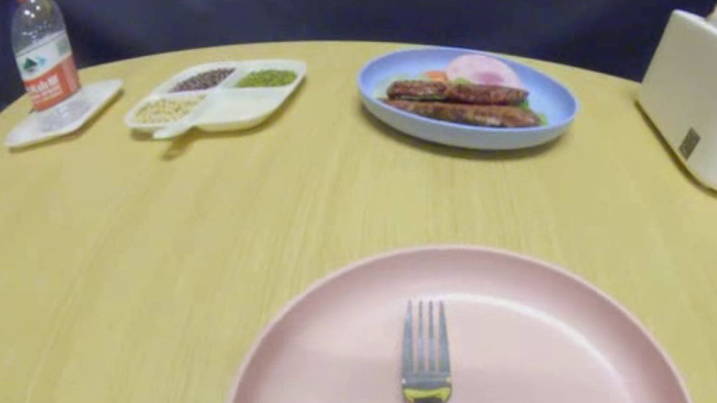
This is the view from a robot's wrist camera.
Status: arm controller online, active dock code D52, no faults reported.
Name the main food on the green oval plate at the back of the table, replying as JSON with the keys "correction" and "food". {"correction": "The plate is light blue, not green.", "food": "two long browned pieces that look like meat or sausages"}
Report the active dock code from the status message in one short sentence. The active dock code is D52.
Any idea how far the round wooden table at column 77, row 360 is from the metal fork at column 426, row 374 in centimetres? 18.5
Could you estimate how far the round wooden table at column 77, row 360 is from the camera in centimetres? 19.3
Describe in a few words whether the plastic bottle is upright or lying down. Upright
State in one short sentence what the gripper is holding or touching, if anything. No gripper is visible in the photo, and nothing can be seen being held.
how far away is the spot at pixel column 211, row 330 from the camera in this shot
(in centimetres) 21.0
